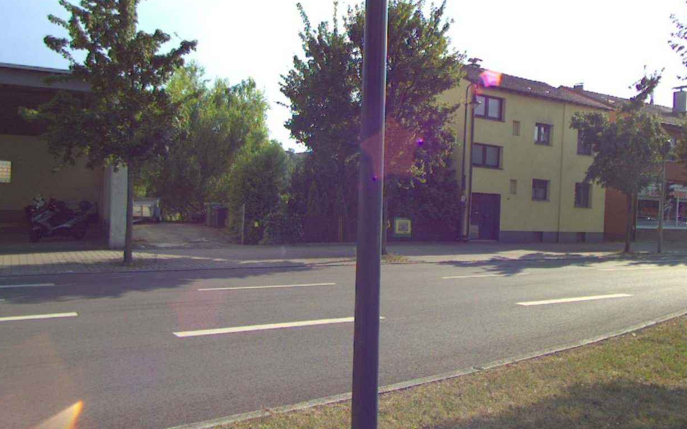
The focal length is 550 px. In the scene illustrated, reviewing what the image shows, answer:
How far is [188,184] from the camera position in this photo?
2872 centimetres

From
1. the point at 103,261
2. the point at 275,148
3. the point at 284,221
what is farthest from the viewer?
the point at 275,148

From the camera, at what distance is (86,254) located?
1438cm

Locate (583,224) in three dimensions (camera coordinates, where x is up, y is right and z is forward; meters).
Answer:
(-0.50, 13.05, 30.72)

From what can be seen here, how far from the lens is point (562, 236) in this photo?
2972 centimetres

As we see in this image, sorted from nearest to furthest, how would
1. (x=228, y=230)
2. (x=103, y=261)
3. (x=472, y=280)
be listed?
1. (x=472, y=280)
2. (x=103, y=261)
3. (x=228, y=230)

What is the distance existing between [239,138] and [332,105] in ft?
42.3

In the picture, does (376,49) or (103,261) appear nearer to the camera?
(376,49)

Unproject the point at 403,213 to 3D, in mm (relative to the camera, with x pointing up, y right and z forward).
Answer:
(20, 2561, 23971)

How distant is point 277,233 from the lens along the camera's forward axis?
20.9 meters

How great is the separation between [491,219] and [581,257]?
8.00 metres

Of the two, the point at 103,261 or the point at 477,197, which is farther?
the point at 477,197

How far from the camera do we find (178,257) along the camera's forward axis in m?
14.8

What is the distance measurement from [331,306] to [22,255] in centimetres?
983

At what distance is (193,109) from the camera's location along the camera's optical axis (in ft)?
93.0

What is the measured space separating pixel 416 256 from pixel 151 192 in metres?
18.4

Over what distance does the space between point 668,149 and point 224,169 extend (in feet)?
79.5

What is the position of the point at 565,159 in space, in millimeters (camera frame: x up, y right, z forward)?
(2745, 11619, 29564)

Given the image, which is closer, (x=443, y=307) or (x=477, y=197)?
(x=443, y=307)

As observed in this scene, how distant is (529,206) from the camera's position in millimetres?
28223

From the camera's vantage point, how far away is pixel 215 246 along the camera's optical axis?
17953 millimetres

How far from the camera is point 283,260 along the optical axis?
1513cm

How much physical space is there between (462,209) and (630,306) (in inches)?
657
